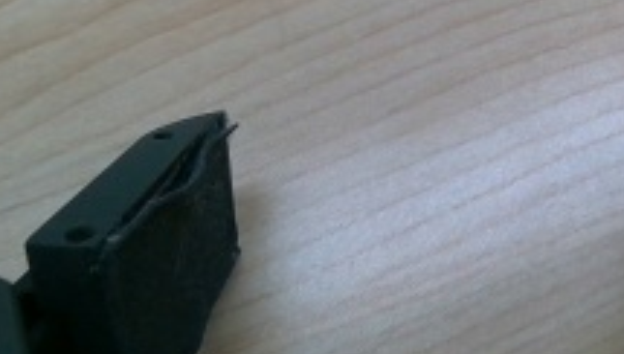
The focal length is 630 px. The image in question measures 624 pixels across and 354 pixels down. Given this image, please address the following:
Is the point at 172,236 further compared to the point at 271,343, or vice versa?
the point at 271,343

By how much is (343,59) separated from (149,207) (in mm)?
59

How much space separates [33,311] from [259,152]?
0.168 feet

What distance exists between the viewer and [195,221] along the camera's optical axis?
0.266 feet

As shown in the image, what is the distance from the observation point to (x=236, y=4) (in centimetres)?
12.7

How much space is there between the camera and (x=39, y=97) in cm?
12.3

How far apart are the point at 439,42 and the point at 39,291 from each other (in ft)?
0.266

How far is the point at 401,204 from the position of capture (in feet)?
0.352

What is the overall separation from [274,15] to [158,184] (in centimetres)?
5.9

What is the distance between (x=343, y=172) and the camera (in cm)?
11.1

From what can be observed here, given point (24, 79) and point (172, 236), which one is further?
point (24, 79)

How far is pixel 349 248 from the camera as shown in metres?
0.106

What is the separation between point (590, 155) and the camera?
4.20 inches

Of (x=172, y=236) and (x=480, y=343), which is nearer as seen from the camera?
(x=172, y=236)

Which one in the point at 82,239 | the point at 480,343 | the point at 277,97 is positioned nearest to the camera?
the point at 82,239

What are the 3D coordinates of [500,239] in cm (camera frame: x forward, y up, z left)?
(10.3, -1.1, -3.2)

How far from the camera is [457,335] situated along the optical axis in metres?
0.098

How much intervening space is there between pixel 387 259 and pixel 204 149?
3.7cm

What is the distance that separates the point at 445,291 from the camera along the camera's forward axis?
101 mm

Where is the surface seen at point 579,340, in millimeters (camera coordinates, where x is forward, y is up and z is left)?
(95, -26, -42)

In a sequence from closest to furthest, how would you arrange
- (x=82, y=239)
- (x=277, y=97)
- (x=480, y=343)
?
(x=82, y=239)
(x=480, y=343)
(x=277, y=97)

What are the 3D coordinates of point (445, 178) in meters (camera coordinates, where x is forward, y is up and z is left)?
(0.108, 0.000, -0.023)

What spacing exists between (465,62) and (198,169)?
2.32 inches
